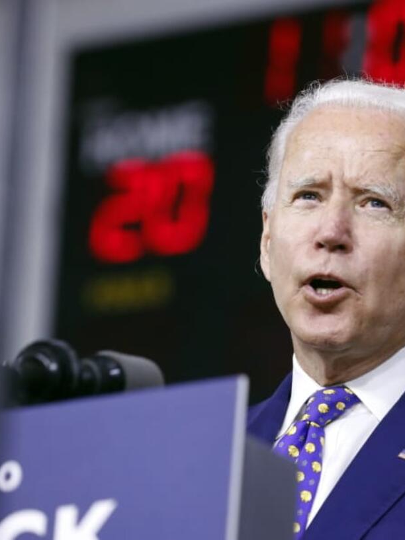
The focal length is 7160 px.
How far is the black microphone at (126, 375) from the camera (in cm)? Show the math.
Edges: (79, 381), (162, 372)
Physical size across the view: about 6.8 cm
Size in the image = sqrt((162 - 79)^2 + (381 - 372)^2) = 83 px
Distance from the camera = focal length * physical size / size in the image = 7160 * 6.8 / 83 = 586.6 cm
